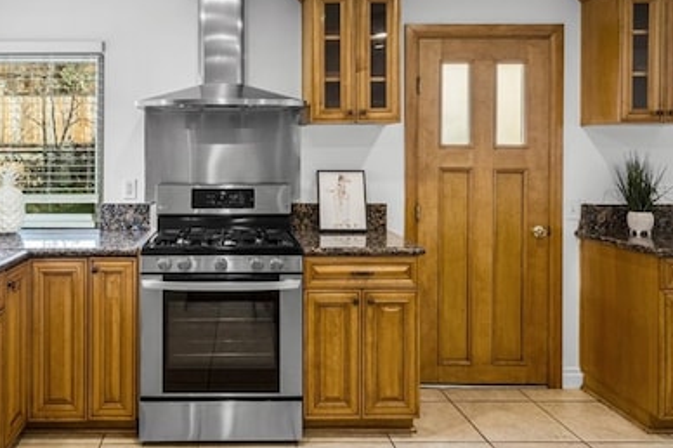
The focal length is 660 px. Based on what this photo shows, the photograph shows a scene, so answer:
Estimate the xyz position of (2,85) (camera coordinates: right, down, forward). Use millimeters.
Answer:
(-1982, -817, 3687)

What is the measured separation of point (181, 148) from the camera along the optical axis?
3760mm

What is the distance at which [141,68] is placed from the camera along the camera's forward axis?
3754mm

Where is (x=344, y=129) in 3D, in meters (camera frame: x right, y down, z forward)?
(0.04, -0.56, 3.90)

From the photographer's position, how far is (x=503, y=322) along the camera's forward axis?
13.5 feet

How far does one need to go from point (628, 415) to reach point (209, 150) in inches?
104

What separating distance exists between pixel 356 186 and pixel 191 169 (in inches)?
37.9

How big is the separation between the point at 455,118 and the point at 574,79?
2.45 ft

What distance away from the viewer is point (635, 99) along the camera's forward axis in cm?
376

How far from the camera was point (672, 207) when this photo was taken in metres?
4.15

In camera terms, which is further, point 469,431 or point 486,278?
point 486,278

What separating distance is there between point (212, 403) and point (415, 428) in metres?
1.04

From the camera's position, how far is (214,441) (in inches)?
124

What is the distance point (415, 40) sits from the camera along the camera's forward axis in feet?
12.9

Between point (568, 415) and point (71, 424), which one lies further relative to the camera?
point (568, 415)

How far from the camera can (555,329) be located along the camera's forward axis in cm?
415

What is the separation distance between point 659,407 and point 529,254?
1034 mm

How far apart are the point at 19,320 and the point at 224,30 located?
1.84 metres

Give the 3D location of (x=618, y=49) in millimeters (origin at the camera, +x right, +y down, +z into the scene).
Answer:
(1500, -944, 3708)

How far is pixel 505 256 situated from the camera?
410 cm
